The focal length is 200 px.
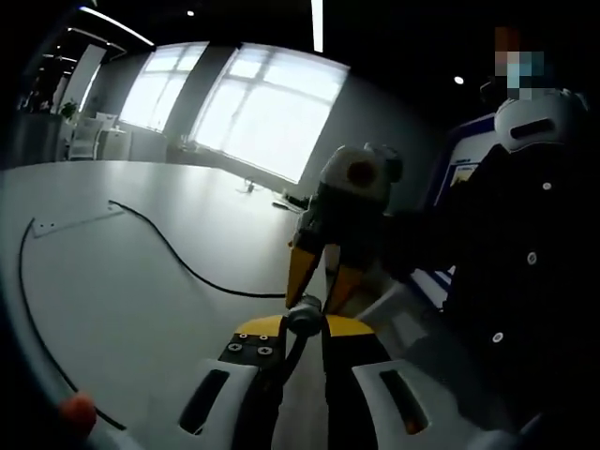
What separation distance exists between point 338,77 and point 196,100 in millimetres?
2134

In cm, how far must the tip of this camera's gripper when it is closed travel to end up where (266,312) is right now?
24.8

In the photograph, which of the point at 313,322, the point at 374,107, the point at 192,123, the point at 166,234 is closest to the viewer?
the point at 313,322

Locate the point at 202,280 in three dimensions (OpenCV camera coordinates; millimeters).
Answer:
(-189, 102, 330)

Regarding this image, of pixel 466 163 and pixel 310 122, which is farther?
pixel 310 122

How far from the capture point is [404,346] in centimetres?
23.4

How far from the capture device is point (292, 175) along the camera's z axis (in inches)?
95.29

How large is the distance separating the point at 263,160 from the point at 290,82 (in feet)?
3.879

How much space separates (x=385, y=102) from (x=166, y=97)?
3550 mm

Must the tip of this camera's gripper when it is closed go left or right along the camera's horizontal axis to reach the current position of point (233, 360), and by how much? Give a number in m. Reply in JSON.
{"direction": "left", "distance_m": 0.033}

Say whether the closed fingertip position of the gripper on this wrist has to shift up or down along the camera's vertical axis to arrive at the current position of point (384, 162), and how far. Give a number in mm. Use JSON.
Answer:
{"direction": "up", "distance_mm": 124}

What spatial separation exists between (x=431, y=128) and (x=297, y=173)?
1.923m

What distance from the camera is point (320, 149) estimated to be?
2259 mm

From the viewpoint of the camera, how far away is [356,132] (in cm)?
215.5

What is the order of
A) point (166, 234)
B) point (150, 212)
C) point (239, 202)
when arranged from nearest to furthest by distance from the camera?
1. point (166, 234)
2. point (150, 212)
3. point (239, 202)

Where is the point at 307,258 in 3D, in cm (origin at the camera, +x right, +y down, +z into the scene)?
(0.3, 2.5, 15.7)

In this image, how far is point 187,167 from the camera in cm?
130.8

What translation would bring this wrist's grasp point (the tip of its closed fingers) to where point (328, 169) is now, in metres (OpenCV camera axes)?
(0.022, -0.118, 0.083)

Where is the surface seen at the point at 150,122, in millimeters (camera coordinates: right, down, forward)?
(-2774, -1894, 2418)

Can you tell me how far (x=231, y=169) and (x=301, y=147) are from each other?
966 mm

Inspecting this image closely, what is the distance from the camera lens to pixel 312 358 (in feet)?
0.871

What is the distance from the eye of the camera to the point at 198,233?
48.4cm

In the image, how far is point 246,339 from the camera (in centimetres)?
8.2

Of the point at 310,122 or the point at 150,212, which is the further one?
the point at 310,122

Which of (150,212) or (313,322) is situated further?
(150,212)

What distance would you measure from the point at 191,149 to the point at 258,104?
3.603 ft

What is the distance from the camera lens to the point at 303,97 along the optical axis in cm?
219.1
